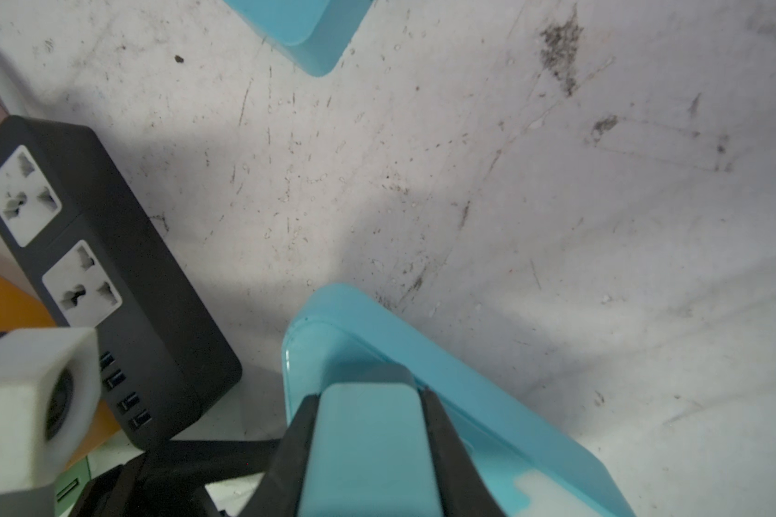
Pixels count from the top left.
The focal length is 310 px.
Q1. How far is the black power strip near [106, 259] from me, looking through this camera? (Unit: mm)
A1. 143 millimetres

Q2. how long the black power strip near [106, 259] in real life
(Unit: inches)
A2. 6.2 inches

